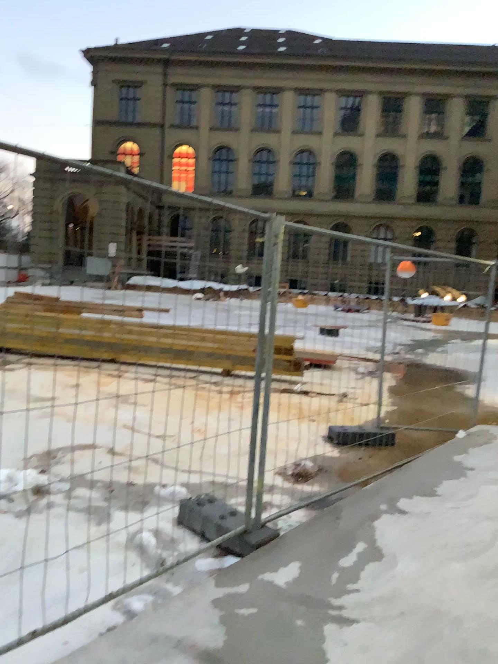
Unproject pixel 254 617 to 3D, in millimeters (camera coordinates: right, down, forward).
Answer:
(28, 1320, 2486)

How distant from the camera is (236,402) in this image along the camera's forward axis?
3023 millimetres

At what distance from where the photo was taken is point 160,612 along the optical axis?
2.53 m

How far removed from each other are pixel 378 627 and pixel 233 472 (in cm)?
105

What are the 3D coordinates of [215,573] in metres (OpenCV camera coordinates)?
(-0.17, 1.29, 2.86)

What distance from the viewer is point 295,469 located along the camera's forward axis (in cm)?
360

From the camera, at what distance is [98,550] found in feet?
10.0

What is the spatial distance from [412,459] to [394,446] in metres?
0.19

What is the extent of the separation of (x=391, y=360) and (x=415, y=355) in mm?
381

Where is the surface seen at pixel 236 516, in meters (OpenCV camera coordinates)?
(-0.07, 1.11, 3.20)

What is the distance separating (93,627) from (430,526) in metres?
2.06

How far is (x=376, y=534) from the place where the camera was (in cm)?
329

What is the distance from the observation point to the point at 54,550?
3.01 meters

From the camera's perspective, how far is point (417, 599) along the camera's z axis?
266 cm

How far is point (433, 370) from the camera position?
4.89 m

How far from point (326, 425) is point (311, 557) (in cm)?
100

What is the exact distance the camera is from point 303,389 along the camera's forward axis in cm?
356
